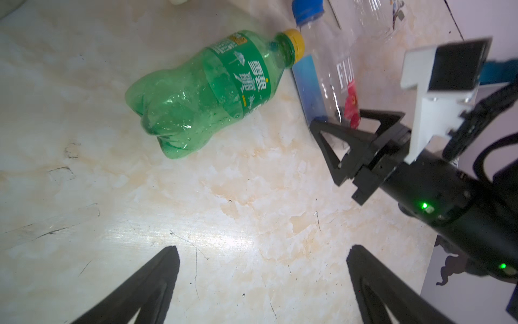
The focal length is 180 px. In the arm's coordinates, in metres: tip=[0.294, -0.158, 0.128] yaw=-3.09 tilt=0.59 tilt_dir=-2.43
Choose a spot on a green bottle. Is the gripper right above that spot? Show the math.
Green bottle: at (201, 92)
Going straight down, the gripper lands at: (209, 192)
Offset right in the image ≈ -0.015 m
Offset up in the image ≈ 0.088 m
Image right, in the arm's axes = (cos(yaw), sin(yaw)) = (cos(-3.09), sin(-3.09)) = (-0.999, -0.052)
Image up, in the arm's axes = (-sin(yaw), cos(yaw)) = (0.052, -0.999)
Move = offset right * image right + offset up * image up = -0.015 * (-0.999, -0.052) + 0.088 * (0.052, -0.999) = (0.020, -0.087) m
Target = tip + move = (0.294, -0.158) + (0.020, -0.087) = (0.314, -0.245) m
Length of the move = sqrt(0.020^2 + (-0.087)^2) = 0.089 m
Lined up (within 0.02 m)? 0.089 >= 0.02, so no
